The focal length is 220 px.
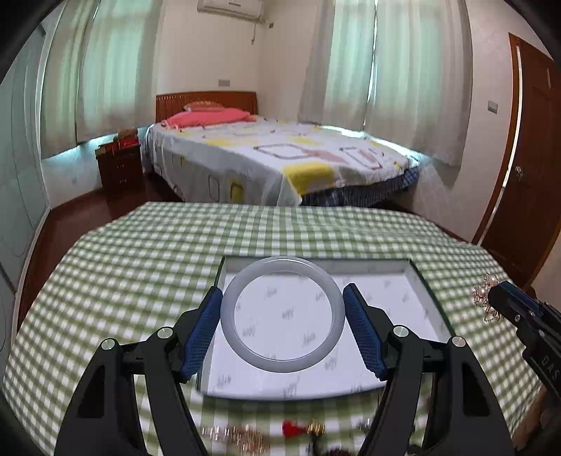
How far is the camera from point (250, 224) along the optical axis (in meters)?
0.471

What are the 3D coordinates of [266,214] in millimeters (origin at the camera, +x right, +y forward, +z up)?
(-40, 518, 48)

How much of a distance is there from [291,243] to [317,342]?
0.213m

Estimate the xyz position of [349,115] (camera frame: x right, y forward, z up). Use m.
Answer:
(0.596, 1.658, 1.071)

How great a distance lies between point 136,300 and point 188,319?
0.888 ft

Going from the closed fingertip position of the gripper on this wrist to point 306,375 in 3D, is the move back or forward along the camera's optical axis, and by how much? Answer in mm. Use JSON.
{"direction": "forward", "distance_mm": 78}

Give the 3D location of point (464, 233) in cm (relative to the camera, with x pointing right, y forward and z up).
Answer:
(153.0, 134.2, 0.8)

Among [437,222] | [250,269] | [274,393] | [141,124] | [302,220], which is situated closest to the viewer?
[250,269]

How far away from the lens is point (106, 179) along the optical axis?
4.718 feet

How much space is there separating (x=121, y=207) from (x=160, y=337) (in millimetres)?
1991

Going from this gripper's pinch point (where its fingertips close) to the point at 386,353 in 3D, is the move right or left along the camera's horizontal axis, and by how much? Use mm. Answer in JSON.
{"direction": "right", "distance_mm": 37}

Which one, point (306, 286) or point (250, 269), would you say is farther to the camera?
point (306, 286)

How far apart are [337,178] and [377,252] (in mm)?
400

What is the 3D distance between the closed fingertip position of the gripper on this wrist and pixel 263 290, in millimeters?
193

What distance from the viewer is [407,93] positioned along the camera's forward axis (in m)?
1.213

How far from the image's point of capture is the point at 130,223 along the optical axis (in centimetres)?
45.0

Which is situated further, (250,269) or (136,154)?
(136,154)

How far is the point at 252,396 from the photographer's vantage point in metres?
0.156

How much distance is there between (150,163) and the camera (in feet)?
6.260

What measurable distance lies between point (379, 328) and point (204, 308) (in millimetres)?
75

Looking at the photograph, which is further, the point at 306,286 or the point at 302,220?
the point at 302,220

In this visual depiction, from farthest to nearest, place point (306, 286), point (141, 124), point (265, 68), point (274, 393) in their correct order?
point (265, 68) → point (141, 124) → point (306, 286) → point (274, 393)

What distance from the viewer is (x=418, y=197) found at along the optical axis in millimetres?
1566

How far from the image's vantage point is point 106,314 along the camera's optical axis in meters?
0.228

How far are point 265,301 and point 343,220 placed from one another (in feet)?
1.104

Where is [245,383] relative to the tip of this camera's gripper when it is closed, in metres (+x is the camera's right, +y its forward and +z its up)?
(-0.042, 0.063, -0.130)

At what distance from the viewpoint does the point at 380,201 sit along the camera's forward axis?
3.965 feet
